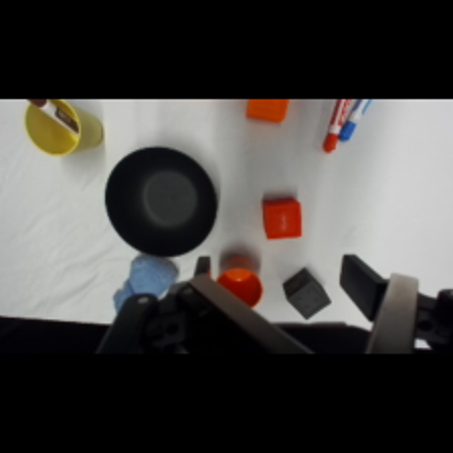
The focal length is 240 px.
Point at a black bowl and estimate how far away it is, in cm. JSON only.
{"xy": [162, 201], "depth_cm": 44.4}
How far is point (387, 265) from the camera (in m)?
0.464
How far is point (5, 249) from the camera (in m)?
0.484
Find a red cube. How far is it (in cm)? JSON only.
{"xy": [282, 217], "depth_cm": 39.8}
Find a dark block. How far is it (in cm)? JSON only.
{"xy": [306, 292], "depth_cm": 43.6}
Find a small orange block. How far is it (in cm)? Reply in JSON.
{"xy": [267, 110], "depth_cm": 37.0}
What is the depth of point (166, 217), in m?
0.452
